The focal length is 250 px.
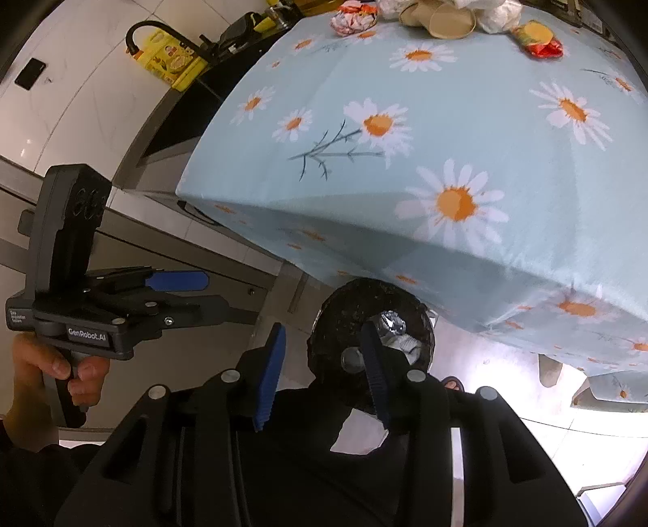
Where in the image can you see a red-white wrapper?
(352, 18)

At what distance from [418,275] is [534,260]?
4.19 inches

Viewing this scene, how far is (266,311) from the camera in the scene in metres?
1.231

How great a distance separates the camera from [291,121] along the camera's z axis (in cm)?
18.3

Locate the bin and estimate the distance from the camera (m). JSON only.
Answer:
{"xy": [335, 324], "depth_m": 0.521}

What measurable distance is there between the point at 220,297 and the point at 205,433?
10.0cm

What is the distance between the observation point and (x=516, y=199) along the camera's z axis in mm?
90

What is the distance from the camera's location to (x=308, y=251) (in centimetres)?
35.5

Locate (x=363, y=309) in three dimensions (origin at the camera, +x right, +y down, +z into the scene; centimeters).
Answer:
(9.1, 8.7, 53.3)

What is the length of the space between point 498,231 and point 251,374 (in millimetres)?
122

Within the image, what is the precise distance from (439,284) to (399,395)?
133 mm

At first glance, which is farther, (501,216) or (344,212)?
(344,212)

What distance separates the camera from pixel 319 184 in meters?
0.149

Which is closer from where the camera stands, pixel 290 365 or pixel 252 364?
pixel 252 364

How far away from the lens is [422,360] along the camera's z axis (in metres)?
0.402

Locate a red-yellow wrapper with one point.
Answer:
(541, 42)

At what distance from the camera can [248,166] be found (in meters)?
0.193

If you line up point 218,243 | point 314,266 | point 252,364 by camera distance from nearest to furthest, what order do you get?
point 252,364
point 314,266
point 218,243

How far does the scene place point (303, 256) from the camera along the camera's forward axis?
1.342 feet

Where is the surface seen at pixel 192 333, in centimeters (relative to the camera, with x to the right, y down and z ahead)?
(-53.3, 26.6, 90.8)

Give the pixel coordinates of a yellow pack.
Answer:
(174, 61)
